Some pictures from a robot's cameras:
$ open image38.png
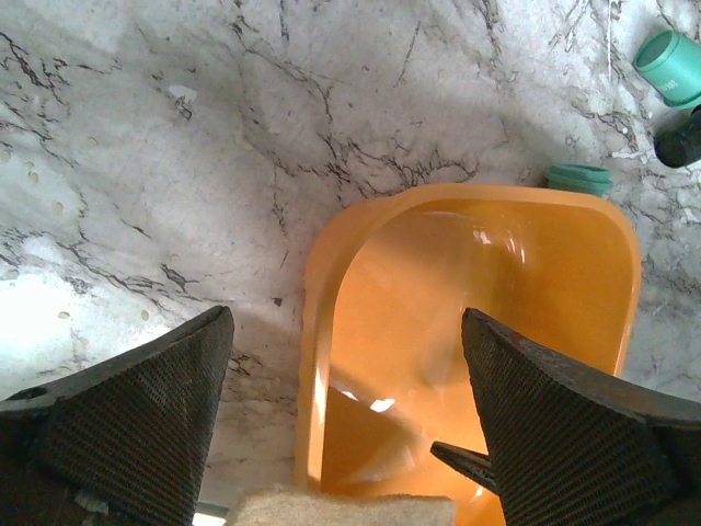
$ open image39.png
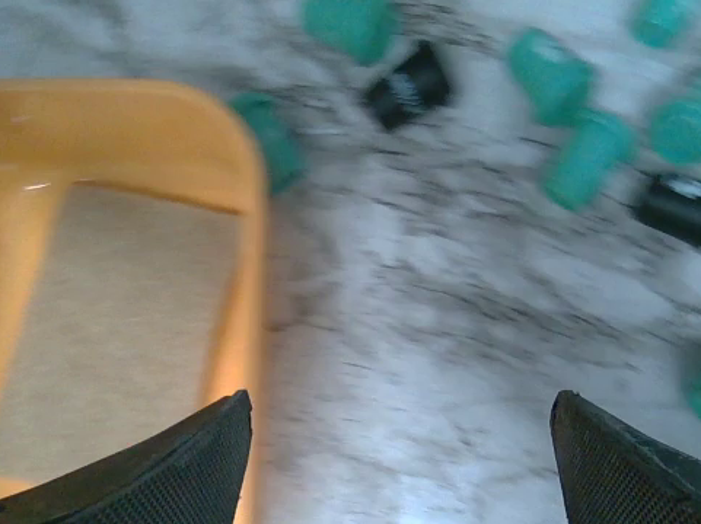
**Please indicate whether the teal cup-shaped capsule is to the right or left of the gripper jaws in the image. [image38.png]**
Right

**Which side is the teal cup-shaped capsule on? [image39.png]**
Right

